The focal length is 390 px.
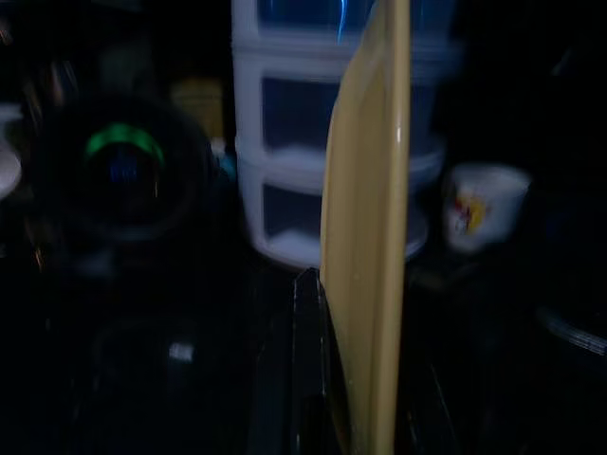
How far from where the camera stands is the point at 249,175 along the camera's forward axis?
44.4cm

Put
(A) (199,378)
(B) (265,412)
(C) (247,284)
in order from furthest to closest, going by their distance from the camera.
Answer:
1. (C) (247,284)
2. (A) (199,378)
3. (B) (265,412)

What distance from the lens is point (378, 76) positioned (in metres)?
0.082

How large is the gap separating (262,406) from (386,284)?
0.030m

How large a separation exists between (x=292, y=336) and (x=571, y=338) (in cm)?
39.0

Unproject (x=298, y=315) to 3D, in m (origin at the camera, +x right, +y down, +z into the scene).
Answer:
(-0.002, 0.019, 0.082)

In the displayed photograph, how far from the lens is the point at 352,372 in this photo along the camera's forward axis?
0.073 meters

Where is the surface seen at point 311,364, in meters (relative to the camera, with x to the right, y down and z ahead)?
(0.000, 0.026, 0.071)

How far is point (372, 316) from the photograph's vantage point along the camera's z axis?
0.066m

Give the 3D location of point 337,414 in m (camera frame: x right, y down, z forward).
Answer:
(0.005, 0.037, 0.075)

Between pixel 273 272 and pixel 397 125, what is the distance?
401 mm

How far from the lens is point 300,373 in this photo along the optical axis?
70 millimetres

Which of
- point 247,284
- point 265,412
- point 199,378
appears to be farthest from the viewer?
point 247,284

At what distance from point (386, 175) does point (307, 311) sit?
0.115 feet

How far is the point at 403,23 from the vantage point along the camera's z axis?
0.067 metres

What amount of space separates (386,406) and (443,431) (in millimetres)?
11

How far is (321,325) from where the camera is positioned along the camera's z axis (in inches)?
3.11

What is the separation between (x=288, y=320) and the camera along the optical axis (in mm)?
80

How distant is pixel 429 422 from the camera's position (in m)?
0.063

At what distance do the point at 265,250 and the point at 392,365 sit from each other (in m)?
0.408

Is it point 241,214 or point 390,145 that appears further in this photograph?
point 241,214

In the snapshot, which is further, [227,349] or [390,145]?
[227,349]
